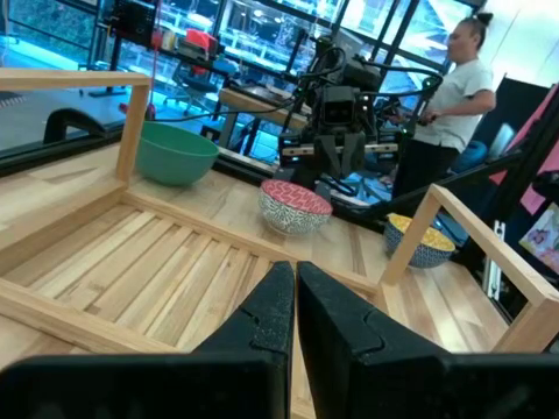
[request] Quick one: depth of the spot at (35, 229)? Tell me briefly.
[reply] Looks like 34.2 cm.
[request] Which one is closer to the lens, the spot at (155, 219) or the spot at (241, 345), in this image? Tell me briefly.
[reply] The closer one is the spot at (241, 345).
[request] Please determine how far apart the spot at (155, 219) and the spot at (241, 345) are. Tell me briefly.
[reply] approx 46.8 cm
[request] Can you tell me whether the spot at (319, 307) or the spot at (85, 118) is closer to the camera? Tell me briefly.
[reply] The closer one is the spot at (319, 307).
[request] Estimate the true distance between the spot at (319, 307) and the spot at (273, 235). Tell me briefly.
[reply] Close to 51.5 cm.
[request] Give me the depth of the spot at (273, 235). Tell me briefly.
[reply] The spot at (273, 235) sits about 59.2 cm away.
